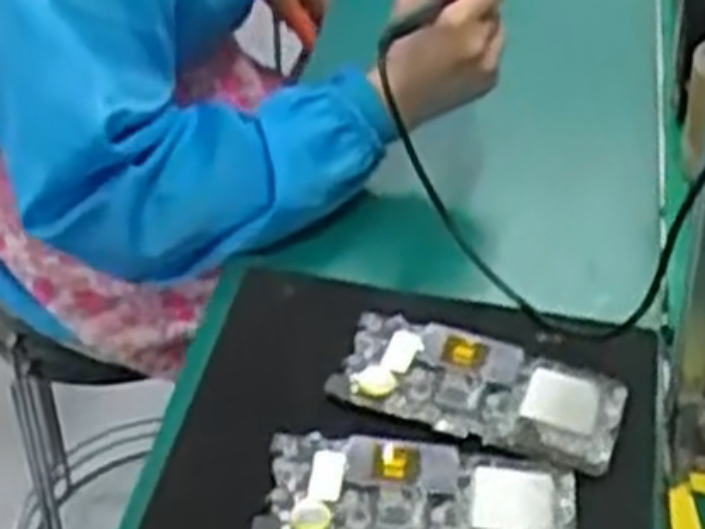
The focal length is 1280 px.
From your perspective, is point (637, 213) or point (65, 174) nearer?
point (65, 174)

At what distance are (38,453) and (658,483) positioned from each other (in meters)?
1.007

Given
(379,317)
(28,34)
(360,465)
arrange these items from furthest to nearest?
(28,34), (379,317), (360,465)

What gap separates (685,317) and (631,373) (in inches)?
2.08

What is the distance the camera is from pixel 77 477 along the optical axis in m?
1.557

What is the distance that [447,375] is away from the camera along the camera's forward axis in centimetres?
68.0

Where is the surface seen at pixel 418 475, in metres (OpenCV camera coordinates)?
(0.033, 0.104, 0.635)

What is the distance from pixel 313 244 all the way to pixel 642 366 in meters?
0.260

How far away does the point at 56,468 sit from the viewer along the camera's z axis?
1527mm

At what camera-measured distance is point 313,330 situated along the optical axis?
70.7cm

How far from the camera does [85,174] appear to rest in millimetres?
776

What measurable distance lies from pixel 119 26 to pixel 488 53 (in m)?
0.235

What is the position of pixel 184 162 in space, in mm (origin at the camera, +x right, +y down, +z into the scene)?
(-107, -65, 822)

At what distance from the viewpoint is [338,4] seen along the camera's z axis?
1.042m

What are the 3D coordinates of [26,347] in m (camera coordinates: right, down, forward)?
(-0.292, 0.075, 1.166)

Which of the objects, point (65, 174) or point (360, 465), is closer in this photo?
point (360, 465)

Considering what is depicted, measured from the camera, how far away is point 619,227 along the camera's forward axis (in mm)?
851

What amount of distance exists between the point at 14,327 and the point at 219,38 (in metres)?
0.336

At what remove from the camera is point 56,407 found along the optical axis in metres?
1.479

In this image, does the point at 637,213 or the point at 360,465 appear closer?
the point at 360,465

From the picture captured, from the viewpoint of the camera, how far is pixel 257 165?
32.20 inches

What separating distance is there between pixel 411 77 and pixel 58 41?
22.1 cm

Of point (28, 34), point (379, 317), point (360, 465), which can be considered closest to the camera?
point (360, 465)
